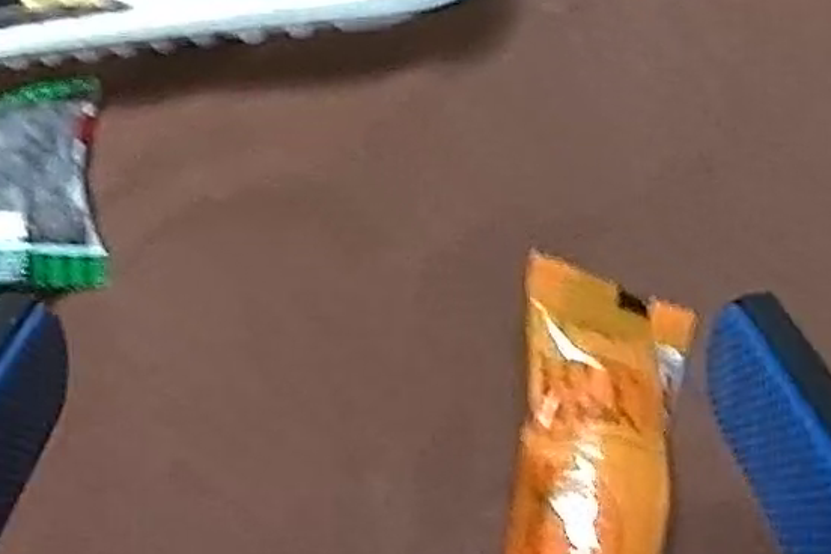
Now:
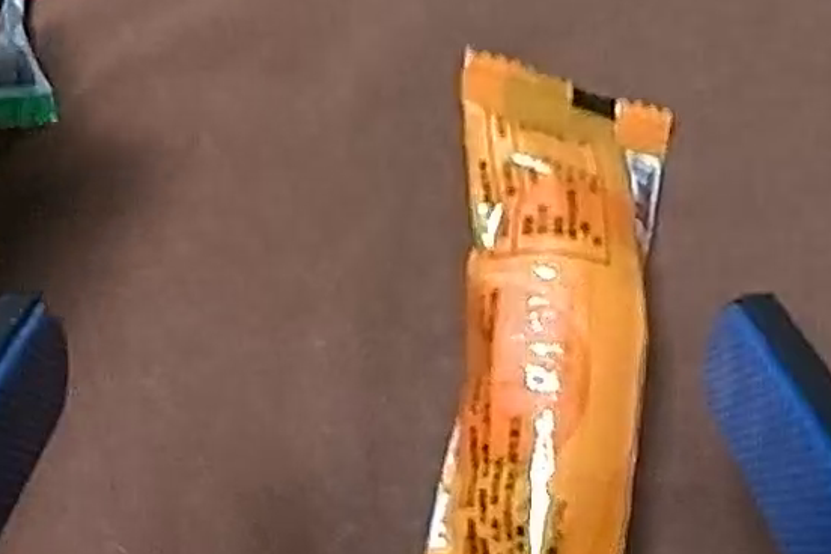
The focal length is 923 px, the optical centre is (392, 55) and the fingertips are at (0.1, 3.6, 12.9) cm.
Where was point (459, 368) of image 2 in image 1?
[507, 518]
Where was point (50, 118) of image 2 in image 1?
[103, 280]
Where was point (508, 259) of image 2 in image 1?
[561, 439]
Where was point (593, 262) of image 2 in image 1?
[632, 444]
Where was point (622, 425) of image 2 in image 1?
out of view
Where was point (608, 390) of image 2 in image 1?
[637, 546]
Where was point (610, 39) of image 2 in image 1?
[648, 240]
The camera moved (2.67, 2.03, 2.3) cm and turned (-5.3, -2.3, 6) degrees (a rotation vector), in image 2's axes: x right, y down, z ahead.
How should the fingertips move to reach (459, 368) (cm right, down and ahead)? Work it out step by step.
In image 1: (507, 518)
Lens distortion: too large to triangulate
Depth ≈ 15.4 cm
Right of the camera ≈ 1.2 cm
Down from the camera ≈ 5.5 cm
Offset = (right, down, depth) − fingertips = (1.2, 5.5, 15.4) − (0.1, 3.6, 12.9) = (1.1, 1.9, 2.5) cm
Would the fingertips close on that exact spot? no
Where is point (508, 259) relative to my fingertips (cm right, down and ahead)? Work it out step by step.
In image 1: (561, 439)
Lens distortion: too large to triangulate
Depth ≈ 14.3 cm
Right of the camera = (x − centre x) × depth / focal length = (508 − 392) × 14.3 / 923 = 1.8 cm
Down from the camera = (y − centre y) × depth / focal length = (259 − 55) × 14.3 / 923 = 3.2 cm
Offset = (right, down, depth) − fingertips = (1.8, 3.2, 14.3) − (0.1, 3.6, 12.9) = (1.7, -0.4, 1.4) cm
Would the fingertips close on that exact spot? maybe
